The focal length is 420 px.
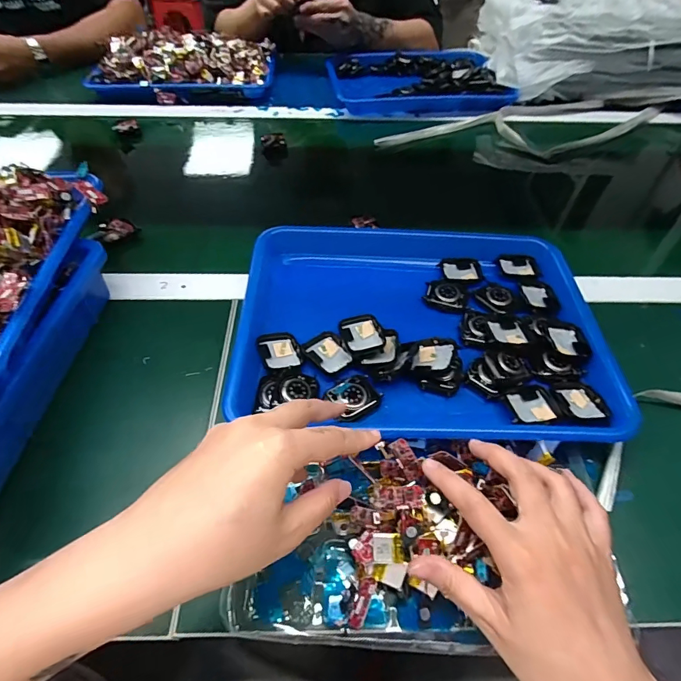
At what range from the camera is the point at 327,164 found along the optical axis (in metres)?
1.087

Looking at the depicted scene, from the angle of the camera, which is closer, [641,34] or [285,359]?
[285,359]

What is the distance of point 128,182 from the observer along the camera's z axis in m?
1.300

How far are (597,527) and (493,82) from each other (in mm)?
735

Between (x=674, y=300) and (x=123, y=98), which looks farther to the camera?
(x=123, y=98)

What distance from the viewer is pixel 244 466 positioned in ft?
0.667

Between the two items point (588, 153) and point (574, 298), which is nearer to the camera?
point (574, 298)

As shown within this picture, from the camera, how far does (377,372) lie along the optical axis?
1.209 feet

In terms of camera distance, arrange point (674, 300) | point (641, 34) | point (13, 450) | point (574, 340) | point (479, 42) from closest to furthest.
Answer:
point (13, 450)
point (574, 340)
point (674, 300)
point (641, 34)
point (479, 42)

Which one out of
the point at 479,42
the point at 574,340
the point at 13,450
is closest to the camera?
the point at 13,450

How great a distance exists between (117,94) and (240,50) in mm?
236

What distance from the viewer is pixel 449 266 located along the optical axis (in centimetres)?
46.2

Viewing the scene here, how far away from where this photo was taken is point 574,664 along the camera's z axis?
220mm

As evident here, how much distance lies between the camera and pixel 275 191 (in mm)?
1021

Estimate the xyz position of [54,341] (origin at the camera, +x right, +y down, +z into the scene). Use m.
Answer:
(-0.242, 0.001, 0.357)

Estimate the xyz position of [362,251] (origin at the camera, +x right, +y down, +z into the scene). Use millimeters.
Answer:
(26, -103, 486)

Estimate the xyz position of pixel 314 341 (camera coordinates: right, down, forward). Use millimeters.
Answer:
(-24, 1, 389)

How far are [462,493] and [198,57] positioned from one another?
0.837 metres

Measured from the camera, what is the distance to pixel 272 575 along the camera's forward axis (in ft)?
0.967

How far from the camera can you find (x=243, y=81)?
754mm

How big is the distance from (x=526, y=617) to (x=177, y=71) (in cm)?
89.0

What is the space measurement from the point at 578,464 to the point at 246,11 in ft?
3.238
